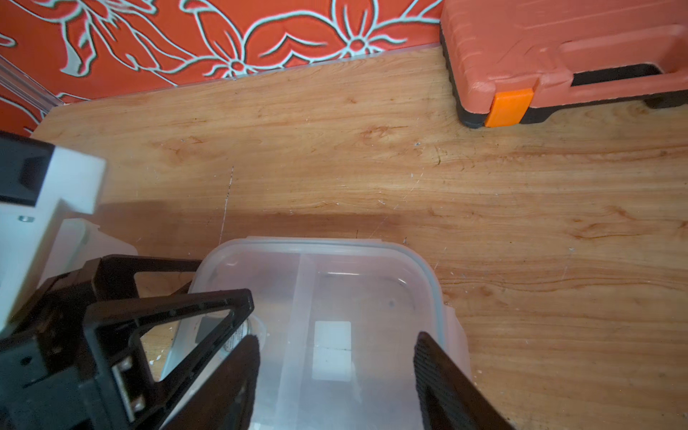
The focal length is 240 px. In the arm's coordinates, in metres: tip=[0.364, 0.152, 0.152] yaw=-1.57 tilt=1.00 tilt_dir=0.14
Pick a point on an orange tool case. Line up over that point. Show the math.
Orange tool case: at (538, 57)
Spot straight below the gripper: (370, 353)
Offset right in the image ≈ 0.191 m
Offset up in the image ≈ 0.247 m
Image right, in the arm's axes = (cos(yaw), sin(yaw)) = (cos(-1.57), sin(-1.57)) = (0.001, -1.000)
Image up, in the arm's axes = (-sin(yaw), cos(yaw)) = (1.000, 0.001)
Move = offset right * image right + offset up * image up = 0.191 * (0.001, -1.000) + 0.247 * (1.000, 0.001) = (0.247, -0.191) m
New position = tip + move = (0.364, 0.152) + (0.247, -0.191) = (0.611, -0.039) m
Length of the move = sqrt(0.247^2 + (-0.191)^2) = 0.312 m
Lined up to begin with (within 0.02 m)? 0.312 >= 0.02, so no
